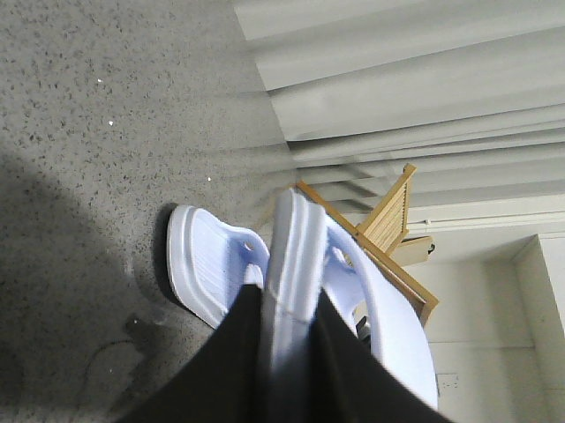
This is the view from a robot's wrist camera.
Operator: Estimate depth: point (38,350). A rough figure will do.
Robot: 21 centimetres
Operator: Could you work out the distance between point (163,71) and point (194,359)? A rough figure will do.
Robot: 34 centimetres
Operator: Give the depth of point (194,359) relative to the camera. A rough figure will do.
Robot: 8 centimetres
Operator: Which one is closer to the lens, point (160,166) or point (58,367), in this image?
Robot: point (58,367)
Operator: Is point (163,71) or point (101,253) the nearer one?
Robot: point (101,253)
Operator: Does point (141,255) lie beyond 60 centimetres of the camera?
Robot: no
